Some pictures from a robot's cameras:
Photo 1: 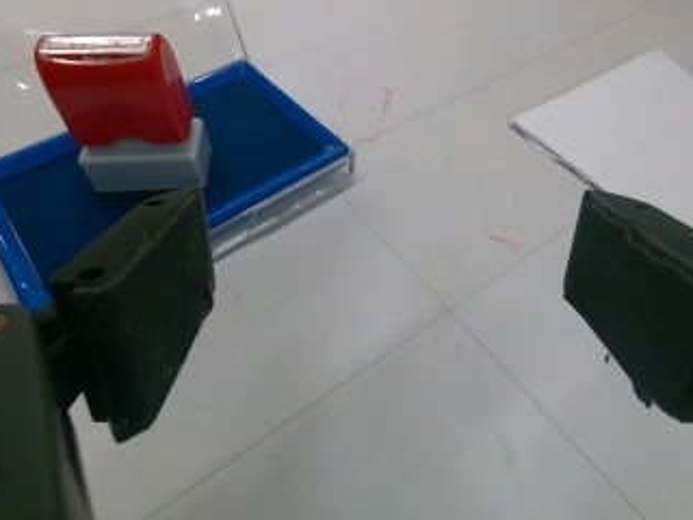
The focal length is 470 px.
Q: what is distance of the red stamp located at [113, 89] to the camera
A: Its depth is about 153 millimetres.
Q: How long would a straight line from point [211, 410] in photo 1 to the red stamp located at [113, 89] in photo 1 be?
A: 108 millimetres or so.
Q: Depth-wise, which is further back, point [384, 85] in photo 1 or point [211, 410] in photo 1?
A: I'd go with point [384, 85] in photo 1.
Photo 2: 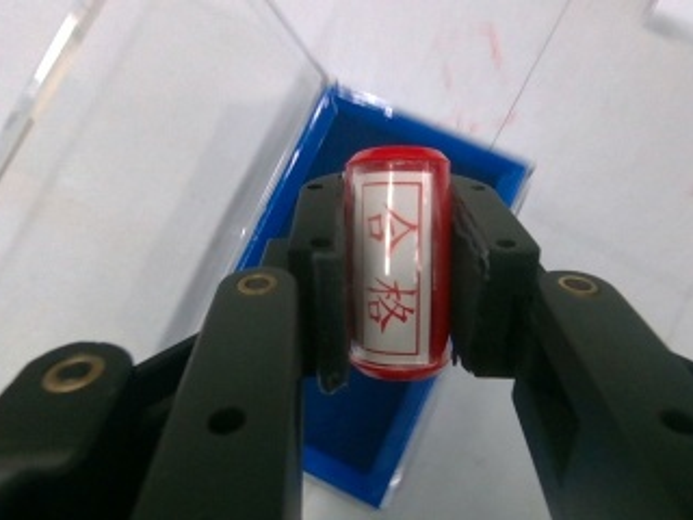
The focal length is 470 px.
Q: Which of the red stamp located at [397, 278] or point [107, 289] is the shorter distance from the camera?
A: The red stamp located at [397, 278] is closer.
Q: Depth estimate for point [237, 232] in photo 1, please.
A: Looks like 188 millimetres.
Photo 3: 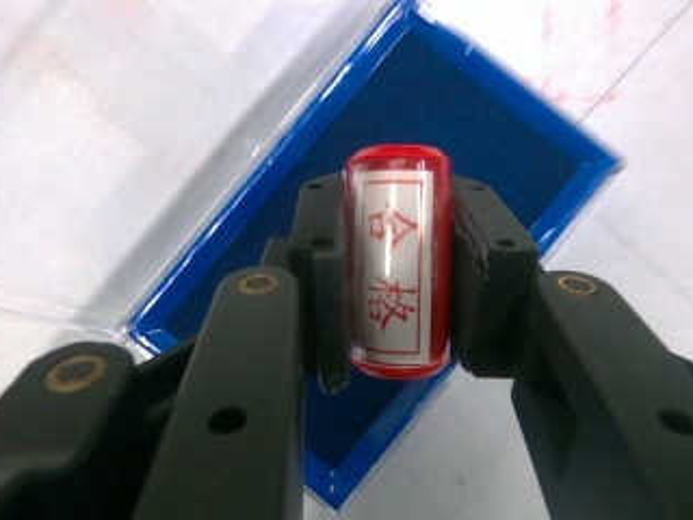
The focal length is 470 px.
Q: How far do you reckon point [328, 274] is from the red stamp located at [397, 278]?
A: About 19 millimetres.
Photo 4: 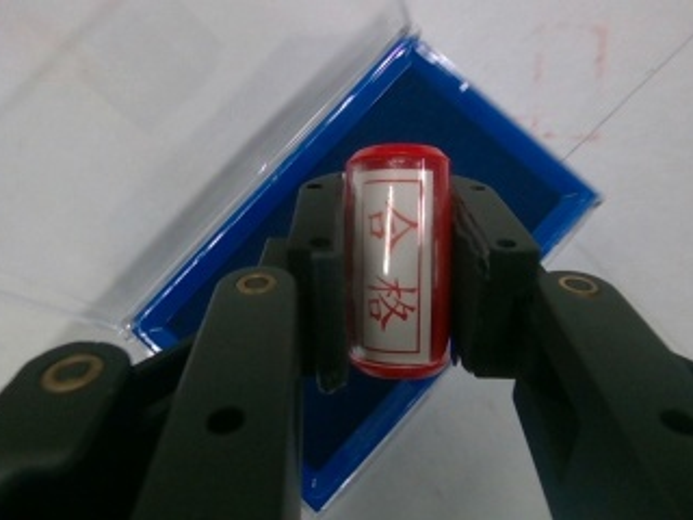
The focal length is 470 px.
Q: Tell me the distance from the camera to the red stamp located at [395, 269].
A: It's about 96 millimetres away.
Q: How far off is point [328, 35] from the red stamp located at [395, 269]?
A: About 114 millimetres.
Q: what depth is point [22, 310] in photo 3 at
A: 157 millimetres, roughly.
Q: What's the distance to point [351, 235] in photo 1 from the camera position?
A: Point [351, 235] in photo 1 sits about 194 millimetres away.
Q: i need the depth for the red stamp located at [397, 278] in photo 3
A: It's about 96 millimetres away.
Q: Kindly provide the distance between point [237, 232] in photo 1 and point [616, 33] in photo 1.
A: They're about 263 millimetres apart.
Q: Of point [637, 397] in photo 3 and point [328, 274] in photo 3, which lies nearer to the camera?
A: Going with point [637, 397] in photo 3.
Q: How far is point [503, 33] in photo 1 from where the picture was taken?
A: I'd estimate 281 millimetres.
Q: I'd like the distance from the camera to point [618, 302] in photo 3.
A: Depth: 75 millimetres.
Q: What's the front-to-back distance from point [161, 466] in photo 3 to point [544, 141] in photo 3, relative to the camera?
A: Point [544, 141] in photo 3 is 89 millimetres farther back.
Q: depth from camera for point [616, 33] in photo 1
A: Close to 282 millimetres.
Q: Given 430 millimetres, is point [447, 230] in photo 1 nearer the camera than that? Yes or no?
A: Yes.
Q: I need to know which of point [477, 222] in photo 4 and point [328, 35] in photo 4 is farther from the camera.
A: It's point [328, 35] in photo 4.
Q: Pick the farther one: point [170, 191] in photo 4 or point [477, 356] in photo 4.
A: I think point [170, 191] in photo 4.
